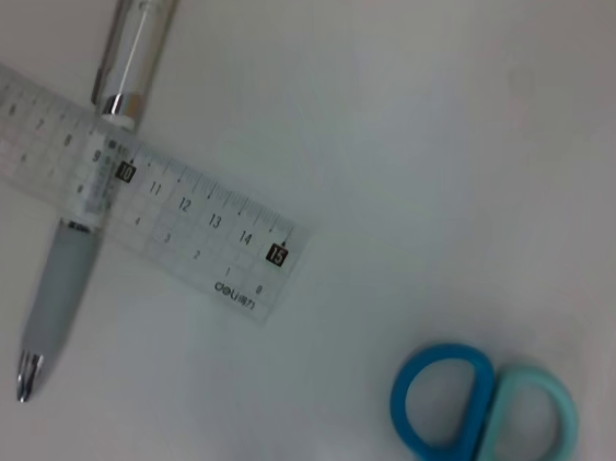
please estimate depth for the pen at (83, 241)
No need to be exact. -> 19 cm
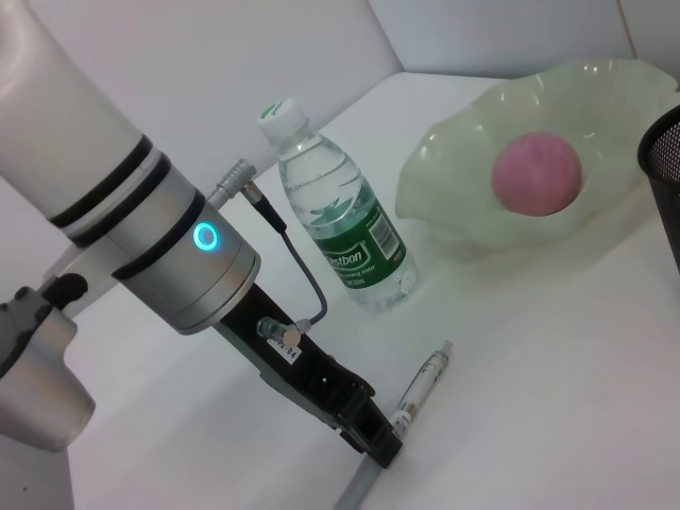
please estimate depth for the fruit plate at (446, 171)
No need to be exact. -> 57 cm
